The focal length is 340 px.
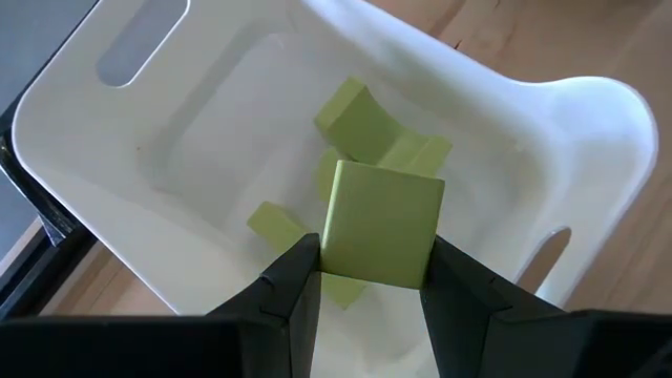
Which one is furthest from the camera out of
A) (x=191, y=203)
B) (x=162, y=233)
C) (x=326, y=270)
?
(x=191, y=203)

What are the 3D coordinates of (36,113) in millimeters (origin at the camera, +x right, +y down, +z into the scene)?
(-119, -31, 133)

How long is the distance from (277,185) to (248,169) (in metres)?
0.020

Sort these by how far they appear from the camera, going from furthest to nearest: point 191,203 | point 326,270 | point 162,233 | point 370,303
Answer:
point 191,203
point 370,303
point 162,233
point 326,270

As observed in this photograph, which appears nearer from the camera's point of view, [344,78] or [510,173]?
[510,173]

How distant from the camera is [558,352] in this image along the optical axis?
0.046 m

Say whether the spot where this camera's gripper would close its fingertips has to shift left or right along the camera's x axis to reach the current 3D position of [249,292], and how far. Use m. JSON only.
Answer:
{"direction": "left", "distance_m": 0.028}

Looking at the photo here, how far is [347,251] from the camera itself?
3.57 inches

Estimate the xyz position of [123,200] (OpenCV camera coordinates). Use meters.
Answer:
(-0.097, 0.004, 0.152)

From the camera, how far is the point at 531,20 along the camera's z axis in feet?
0.625

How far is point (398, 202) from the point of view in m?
0.091

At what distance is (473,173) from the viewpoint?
6.93 inches

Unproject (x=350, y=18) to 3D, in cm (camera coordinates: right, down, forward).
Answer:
(0.6, -8.1, 15.8)

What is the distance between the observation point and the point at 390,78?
17.9 cm

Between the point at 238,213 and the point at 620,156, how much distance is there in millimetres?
170

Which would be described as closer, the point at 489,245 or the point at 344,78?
the point at 489,245

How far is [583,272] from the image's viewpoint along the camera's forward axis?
9.5cm

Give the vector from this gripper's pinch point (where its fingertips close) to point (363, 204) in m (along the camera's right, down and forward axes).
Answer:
(-0.003, -0.016, -0.019)

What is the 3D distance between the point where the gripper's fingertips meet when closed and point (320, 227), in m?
0.077

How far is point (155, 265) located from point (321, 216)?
86mm

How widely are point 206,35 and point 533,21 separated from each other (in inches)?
7.18

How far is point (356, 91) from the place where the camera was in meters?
0.162

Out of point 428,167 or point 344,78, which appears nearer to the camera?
point 428,167

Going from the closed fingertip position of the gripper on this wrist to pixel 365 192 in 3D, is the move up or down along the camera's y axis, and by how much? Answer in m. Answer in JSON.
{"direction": "up", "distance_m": 0.019}

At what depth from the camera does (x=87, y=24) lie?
0.446 ft

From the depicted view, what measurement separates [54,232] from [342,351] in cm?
17.0

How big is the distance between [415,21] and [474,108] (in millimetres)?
81
